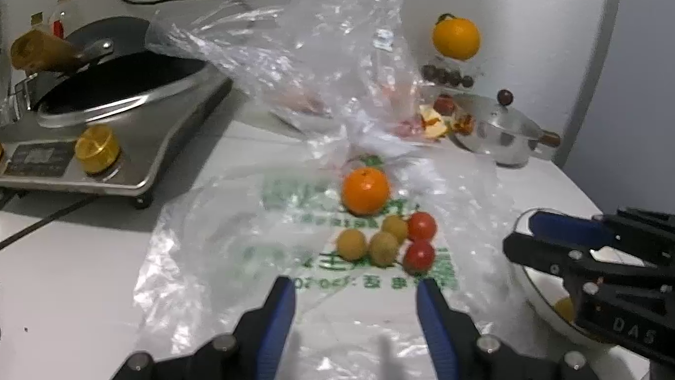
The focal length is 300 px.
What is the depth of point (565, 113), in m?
0.771
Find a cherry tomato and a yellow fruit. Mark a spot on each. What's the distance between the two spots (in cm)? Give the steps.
Cherry tomato: at (419, 257), depth ~ 23.4 cm
Yellow fruit: at (351, 244), depth ~ 23.7 cm
Offset across the image ~ 5.5 cm
Depth offset = 23.7 - 23.4 = 0.3 cm
Total distance = sqrt(offset across the image**2 + depth offset**2) = sqrt(5.5**2 + 0.3**2) = 5.5 cm
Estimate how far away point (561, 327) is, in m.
0.184
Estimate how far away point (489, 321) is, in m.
0.210
